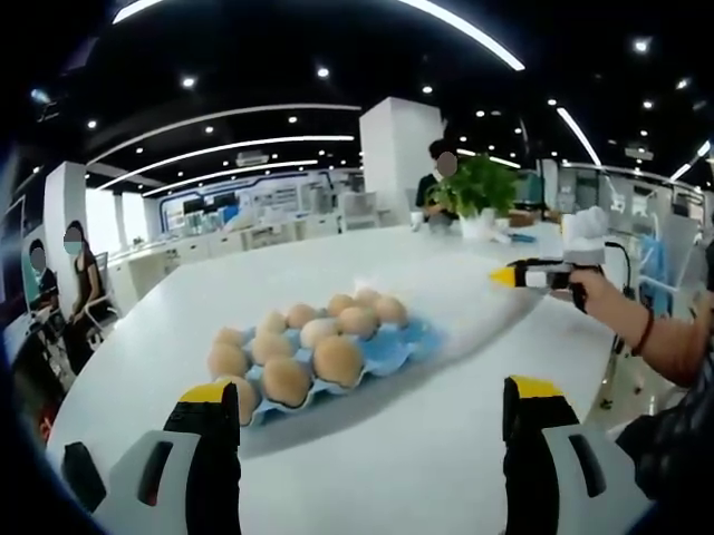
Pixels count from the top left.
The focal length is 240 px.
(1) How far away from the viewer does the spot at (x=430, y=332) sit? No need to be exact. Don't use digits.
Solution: two hundred forty-eight millimetres
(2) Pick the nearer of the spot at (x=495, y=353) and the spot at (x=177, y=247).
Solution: the spot at (x=495, y=353)
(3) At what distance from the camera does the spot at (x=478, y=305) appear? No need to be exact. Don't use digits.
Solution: three hundred fifty-three millimetres
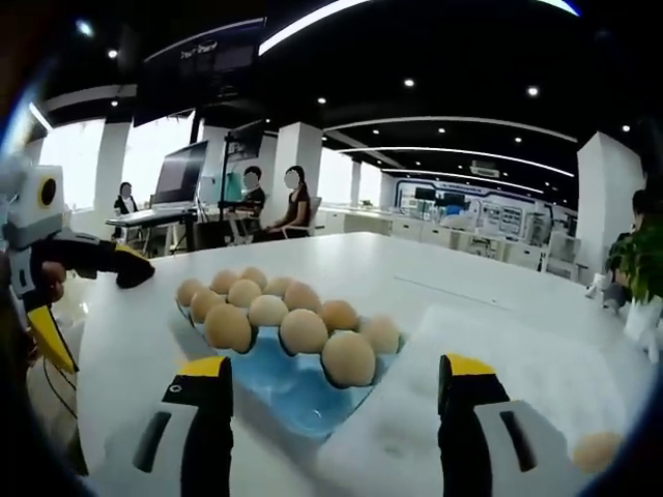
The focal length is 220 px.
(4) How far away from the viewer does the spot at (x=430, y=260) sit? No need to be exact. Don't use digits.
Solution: six hundred eighty-nine millimetres
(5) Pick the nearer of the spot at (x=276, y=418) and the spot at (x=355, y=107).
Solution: the spot at (x=276, y=418)
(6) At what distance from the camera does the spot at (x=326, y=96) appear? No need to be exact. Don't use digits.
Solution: three thousand one hundred thirty-four millimetres
